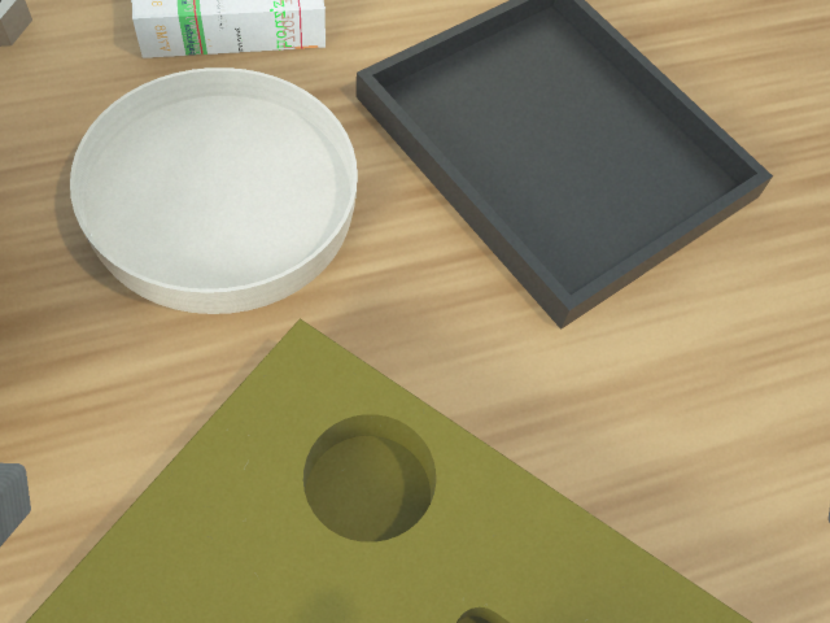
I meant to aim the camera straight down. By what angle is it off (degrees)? 29°.
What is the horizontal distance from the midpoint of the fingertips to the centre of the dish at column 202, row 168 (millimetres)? 165 millimeters.
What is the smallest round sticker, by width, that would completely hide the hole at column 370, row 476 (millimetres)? 37 millimeters.
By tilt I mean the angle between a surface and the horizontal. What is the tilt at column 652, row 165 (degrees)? 0°.
